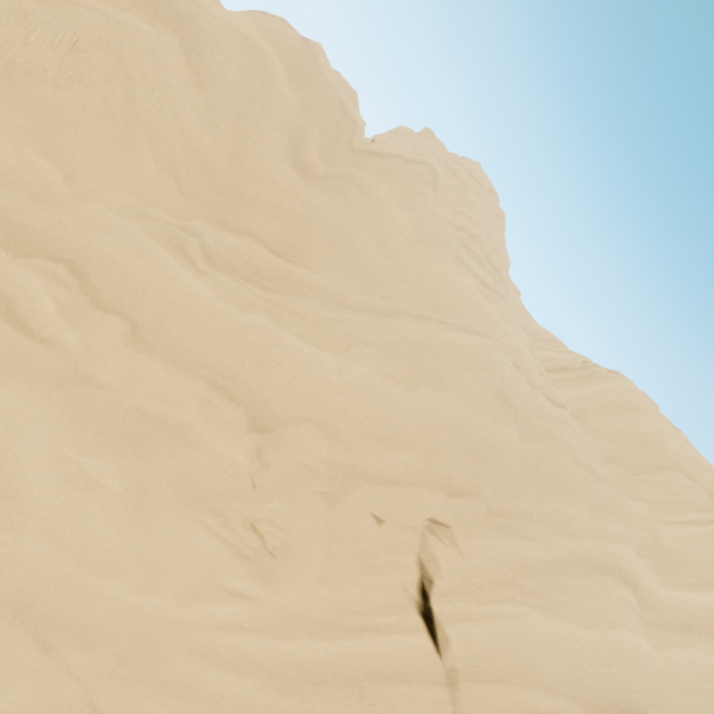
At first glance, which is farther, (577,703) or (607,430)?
(607,430)

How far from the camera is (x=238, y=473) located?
700 cm

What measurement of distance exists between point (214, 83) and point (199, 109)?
22.5 inches

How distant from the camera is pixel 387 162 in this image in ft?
27.7

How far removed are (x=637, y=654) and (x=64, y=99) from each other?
15.1m

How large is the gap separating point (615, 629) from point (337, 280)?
940 centimetres

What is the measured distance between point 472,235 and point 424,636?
1379cm

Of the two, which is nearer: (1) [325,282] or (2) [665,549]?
(1) [325,282]

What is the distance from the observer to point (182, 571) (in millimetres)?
6484

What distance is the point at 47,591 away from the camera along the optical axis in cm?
520

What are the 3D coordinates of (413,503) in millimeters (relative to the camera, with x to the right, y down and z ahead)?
(1175, 3060, 7445)

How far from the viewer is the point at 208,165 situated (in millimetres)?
7422

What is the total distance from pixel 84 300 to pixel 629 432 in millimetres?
13623

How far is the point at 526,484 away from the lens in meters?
8.35

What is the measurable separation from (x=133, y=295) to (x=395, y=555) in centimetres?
777

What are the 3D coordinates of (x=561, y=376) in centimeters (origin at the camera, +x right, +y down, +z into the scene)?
(685, 65, 1194)

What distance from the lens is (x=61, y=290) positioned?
18.4ft

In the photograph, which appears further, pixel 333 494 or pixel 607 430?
pixel 607 430

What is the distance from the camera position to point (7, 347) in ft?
17.4

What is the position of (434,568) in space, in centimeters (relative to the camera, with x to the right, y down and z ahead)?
(173, 473, 799)

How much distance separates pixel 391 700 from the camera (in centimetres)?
689

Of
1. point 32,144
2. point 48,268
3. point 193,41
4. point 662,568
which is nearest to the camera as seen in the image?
point 48,268

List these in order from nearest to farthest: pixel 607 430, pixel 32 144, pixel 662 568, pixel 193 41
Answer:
pixel 32 144, pixel 193 41, pixel 662 568, pixel 607 430
